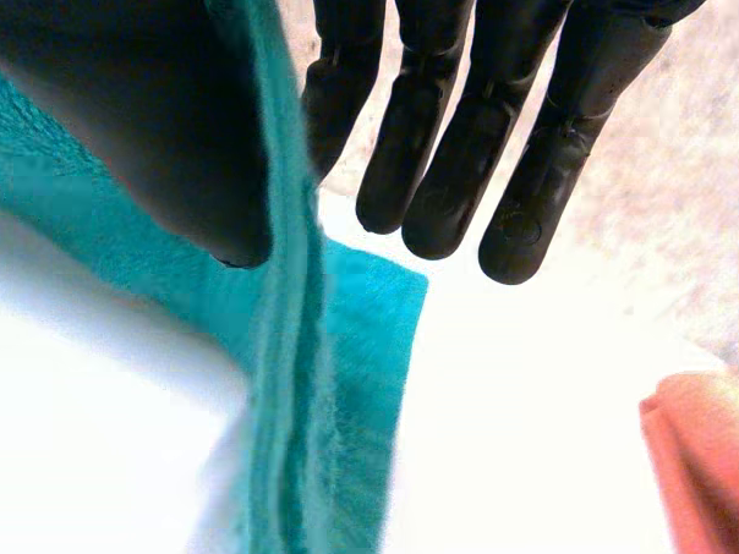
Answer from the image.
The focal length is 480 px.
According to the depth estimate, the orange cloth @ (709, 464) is 0.222 m from the camera.
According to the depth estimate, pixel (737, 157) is 0.475 m from the camera.
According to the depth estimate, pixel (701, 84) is 0.465 m from the camera.
